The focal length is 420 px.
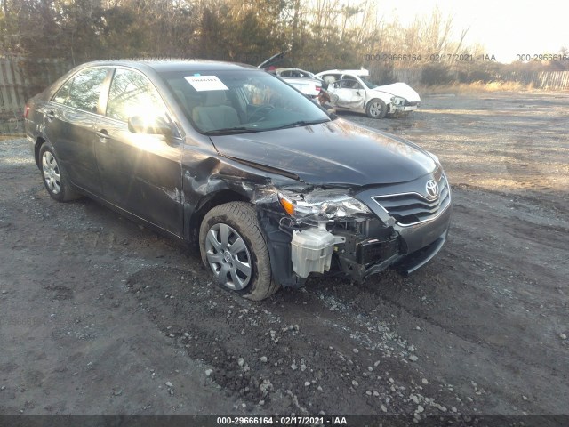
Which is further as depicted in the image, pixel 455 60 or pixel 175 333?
pixel 455 60

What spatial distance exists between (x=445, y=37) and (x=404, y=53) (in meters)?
7.14

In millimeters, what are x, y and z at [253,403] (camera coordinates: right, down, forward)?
(-173, 1070, 2348)

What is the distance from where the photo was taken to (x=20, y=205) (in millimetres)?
5270

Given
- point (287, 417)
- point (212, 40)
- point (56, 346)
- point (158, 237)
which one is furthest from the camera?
point (212, 40)

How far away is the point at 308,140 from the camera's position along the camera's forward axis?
3.40 metres

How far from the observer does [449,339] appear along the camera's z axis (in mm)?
2889

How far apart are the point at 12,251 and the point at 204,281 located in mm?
2060

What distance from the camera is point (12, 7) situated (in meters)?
12.9

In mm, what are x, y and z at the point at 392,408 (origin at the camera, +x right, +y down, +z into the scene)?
(604, 1091, 2328)

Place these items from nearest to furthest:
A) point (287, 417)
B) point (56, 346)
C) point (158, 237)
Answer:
point (287, 417), point (56, 346), point (158, 237)

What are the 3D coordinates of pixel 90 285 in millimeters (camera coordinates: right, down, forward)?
(-1638, 603, 3510)

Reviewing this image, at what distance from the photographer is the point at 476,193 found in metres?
6.09

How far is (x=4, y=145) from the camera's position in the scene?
8.78m

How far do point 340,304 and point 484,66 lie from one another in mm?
41222

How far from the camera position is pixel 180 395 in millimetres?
2387

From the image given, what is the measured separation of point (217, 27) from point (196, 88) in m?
17.0

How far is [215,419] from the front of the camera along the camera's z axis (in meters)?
2.25

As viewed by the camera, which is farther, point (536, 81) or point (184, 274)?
point (536, 81)

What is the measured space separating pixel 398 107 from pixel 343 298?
482 inches

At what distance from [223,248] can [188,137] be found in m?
0.93

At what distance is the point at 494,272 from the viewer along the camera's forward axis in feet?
12.4
